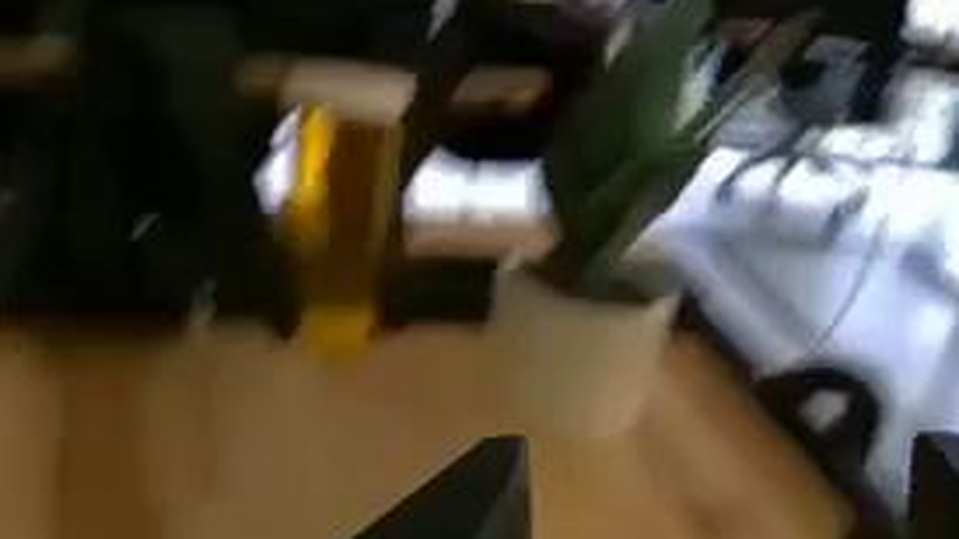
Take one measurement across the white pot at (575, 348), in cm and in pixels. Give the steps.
Actual size ≈ 9.3 cm
Edge pixels: (487, 339), (655, 373)
Size in pixels = √((655 - 487)² + (373 - 339)²) = 171 px
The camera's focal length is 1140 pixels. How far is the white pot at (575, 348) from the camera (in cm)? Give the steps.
Distance = focal length · actual size / size in pixels = 1140 · 9.3 / 171 = 62.0 cm
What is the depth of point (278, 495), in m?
0.51
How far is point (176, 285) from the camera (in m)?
0.62
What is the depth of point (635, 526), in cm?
54.8
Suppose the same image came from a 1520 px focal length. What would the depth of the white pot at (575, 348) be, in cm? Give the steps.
Distance = focal length · actual size / size in pixels = 1520 · 9.3 / 171 = 82.7 cm
